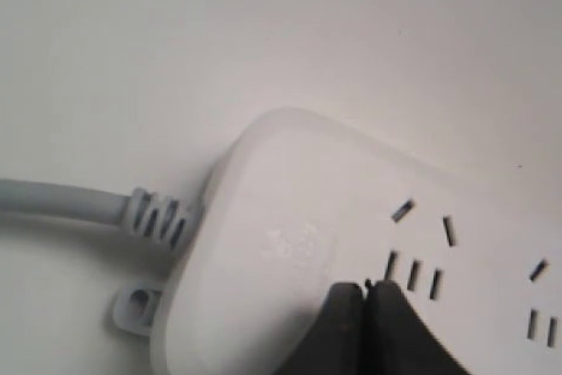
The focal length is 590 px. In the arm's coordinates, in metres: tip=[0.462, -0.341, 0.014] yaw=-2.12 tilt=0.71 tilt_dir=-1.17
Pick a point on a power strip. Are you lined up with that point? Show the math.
Power strip: pixel (276, 233)
Going straight down, the gripper lands at: (288, 341)
Error right in the image ~ -0.012 m
Error up in the image ~ 0.025 m
Image right, in the arm's axes = (cos(yaw), sin(yaw)) = (cos(-2.12), sin(-2.12)) = (-0.522, -0.853)
Image up, in the arm's axes = (-sin(yaw), cos(yaw)) = (0.853, -0.522)
Move = error right * image right + error up * image up = -0.012 * (-0.522, -0.853) + 0.025 * (0.853, -0.522) = (0.028, -0.003) m
New position = tip + move = (0.462, -0.341) + (0.028, -0.003) = (0.490, -0.344) m
Length of the move = sqrt(0.028**2 + (-0.003)**2) = 0.028 m
Lined up (within 0.02 m)? 0.028 >= 0.02, so no
